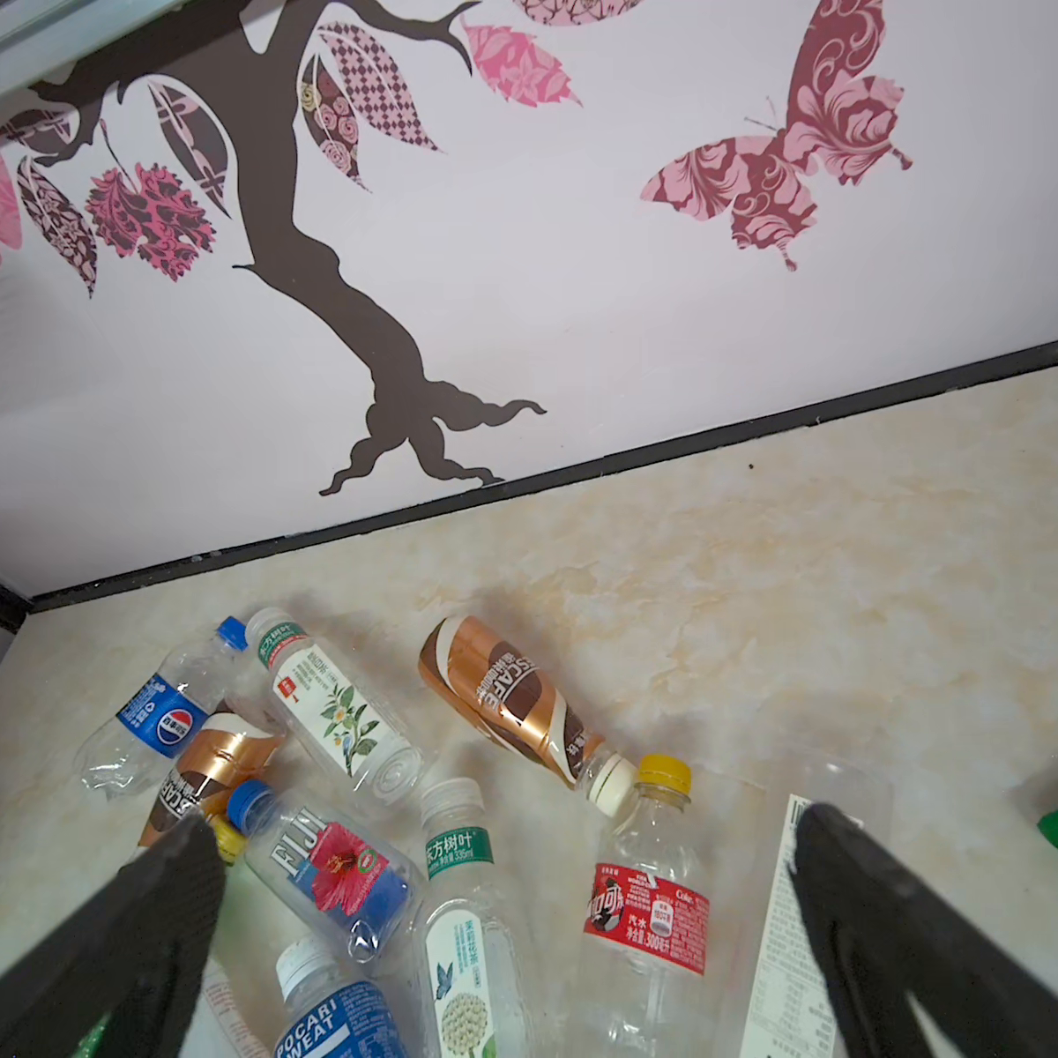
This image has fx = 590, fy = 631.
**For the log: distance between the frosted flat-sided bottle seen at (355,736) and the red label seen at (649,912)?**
210mm.

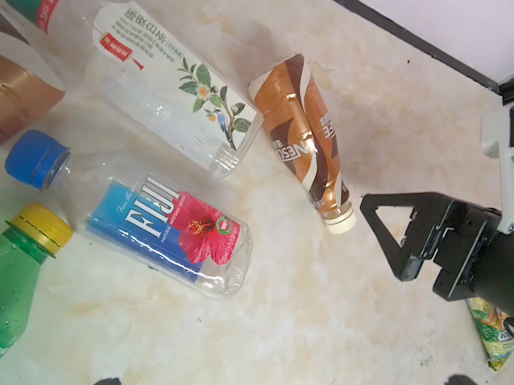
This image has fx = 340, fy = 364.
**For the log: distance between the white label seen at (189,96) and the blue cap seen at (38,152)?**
97mm.

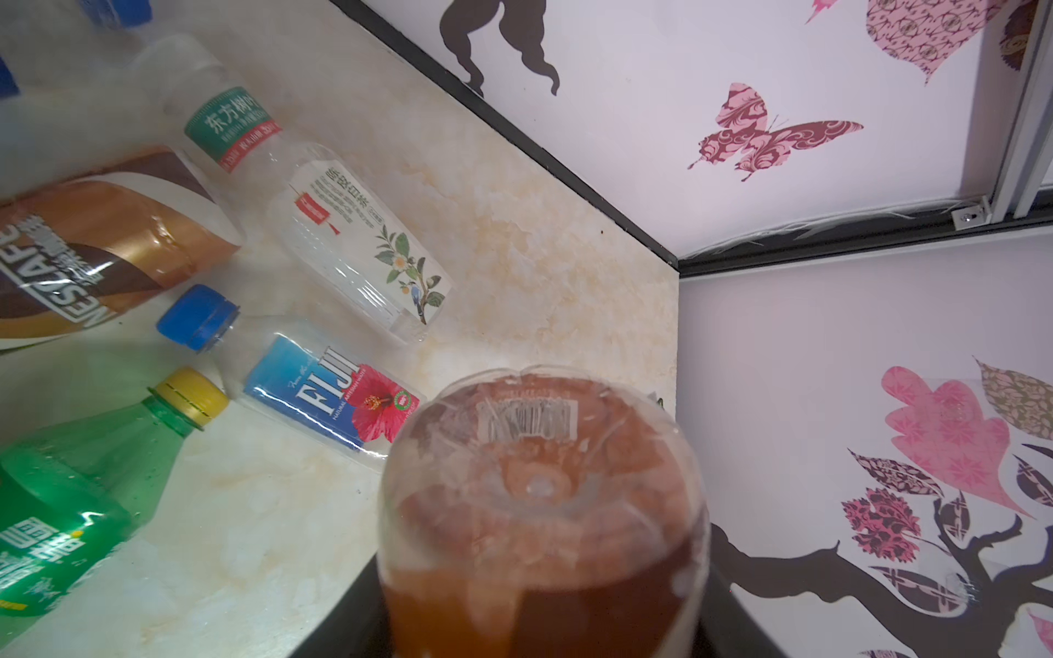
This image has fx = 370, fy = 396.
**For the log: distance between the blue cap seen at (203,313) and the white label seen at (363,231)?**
94mm.

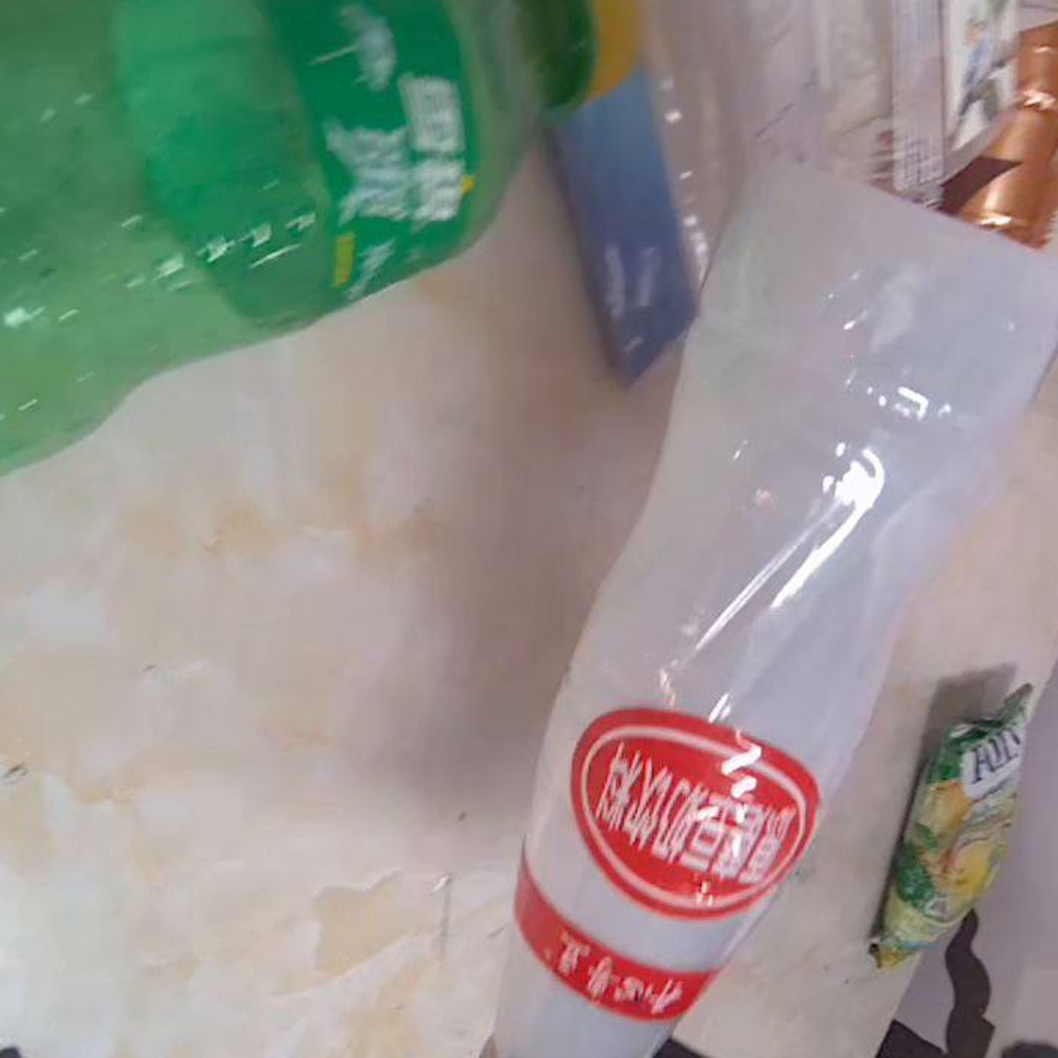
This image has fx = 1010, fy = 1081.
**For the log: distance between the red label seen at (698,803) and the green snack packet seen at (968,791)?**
487mm.

